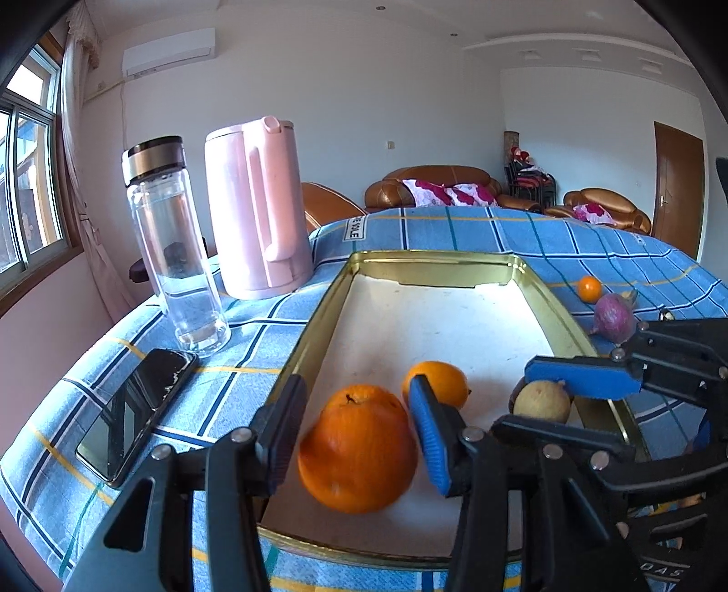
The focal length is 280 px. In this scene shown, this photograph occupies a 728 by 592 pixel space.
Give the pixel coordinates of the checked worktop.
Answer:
[592,246]

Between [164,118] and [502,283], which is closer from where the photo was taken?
[502,283]

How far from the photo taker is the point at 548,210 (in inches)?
104.46

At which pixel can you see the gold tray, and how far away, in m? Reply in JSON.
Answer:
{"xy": [314, 319], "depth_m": 0.197}

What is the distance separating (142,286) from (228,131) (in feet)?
6.87

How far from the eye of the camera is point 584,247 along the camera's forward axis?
354 millimetres

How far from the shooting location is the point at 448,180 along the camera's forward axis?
107.00 inches

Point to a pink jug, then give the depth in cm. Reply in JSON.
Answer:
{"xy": [257, 210], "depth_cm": 28.5}

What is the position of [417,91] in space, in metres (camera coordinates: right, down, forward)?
(0.716, -2.535, 2.406)

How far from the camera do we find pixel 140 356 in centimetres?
23.1

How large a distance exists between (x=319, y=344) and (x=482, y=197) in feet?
9.95

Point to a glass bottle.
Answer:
(178, 255)

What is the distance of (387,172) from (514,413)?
117.63 inches

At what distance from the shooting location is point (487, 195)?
2.67 metres

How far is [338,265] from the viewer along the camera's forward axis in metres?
0.40

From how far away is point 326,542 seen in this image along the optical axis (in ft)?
0.33

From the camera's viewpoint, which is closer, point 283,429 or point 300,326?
point 283,429

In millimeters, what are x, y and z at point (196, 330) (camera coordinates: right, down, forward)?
(-156, 19, 241)

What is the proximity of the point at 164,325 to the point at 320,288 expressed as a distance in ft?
0.66

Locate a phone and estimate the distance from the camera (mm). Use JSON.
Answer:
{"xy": [137, 410], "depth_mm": 172}

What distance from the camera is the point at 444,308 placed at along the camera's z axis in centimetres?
27.3

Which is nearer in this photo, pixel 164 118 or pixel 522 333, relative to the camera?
pixel 522 333

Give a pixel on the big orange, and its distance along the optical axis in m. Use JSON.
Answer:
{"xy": [358, 449], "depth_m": 0.084}
